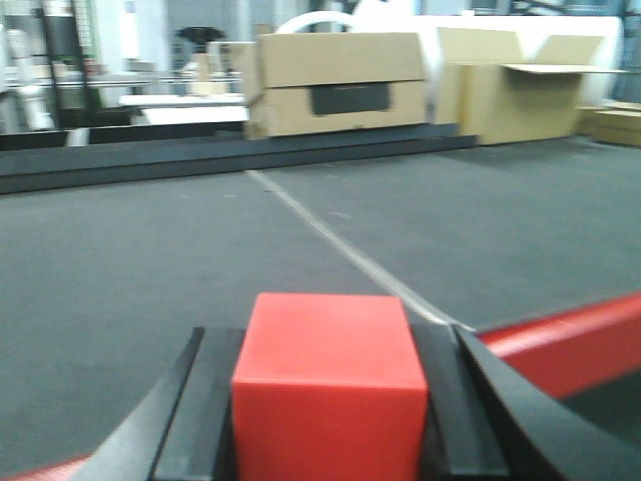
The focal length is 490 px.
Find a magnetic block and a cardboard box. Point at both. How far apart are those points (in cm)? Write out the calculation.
Magnetic block: pixel (331, 386), depth ≈ 8.3 cm
Cardboard box: pixel (307, 82), depth ≈ 124.5 cm
Gap in the image plane ≈ 38.2 cm
Depth gap = 124.5 - 8.3 = 116.2 cm
Distance = √(gap in the image plane² + depth gap²) = √(38.2² + 116.2²) = 122.3 cm
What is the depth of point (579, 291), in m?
0.66
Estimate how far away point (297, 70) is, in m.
1.23
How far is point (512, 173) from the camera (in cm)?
122.4
